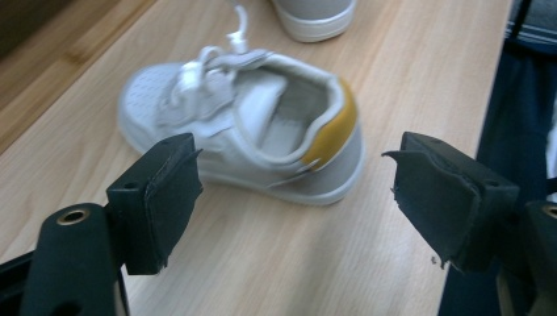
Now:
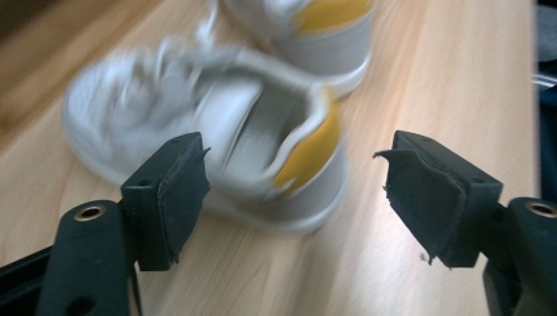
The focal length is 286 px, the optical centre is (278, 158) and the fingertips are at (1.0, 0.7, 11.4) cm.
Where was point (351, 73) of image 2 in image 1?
[338, 15]
